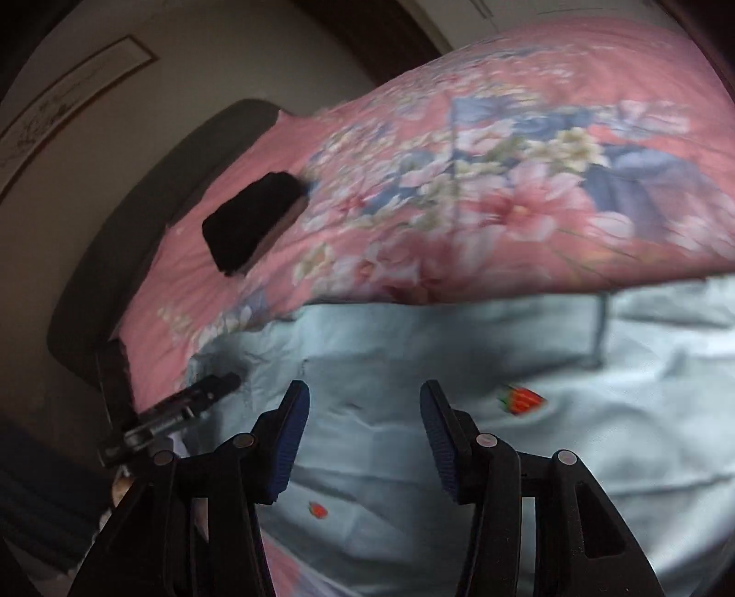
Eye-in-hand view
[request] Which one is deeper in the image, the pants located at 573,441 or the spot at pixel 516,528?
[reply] pants located at 573,441
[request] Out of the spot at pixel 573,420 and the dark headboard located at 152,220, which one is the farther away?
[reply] dark headboard located at 152,220
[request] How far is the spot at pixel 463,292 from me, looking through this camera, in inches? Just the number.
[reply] 7.5
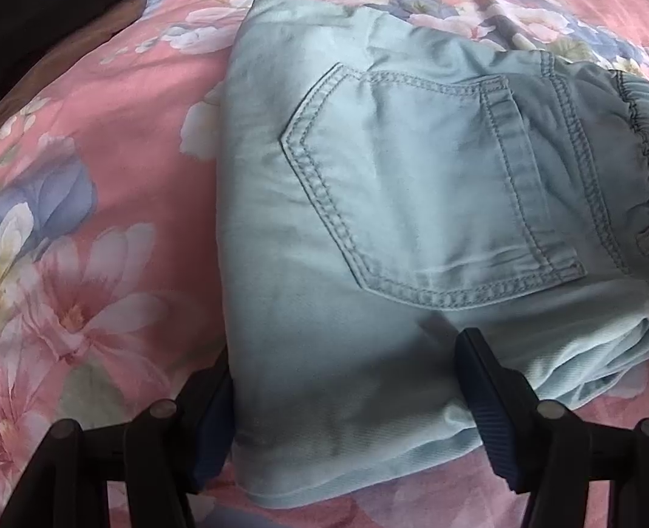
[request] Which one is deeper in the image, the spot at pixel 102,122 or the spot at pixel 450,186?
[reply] spot at pixel 102,122
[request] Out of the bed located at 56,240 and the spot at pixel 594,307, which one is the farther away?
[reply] bed located at 56,240
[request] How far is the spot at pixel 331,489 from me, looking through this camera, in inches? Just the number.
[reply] 3.6
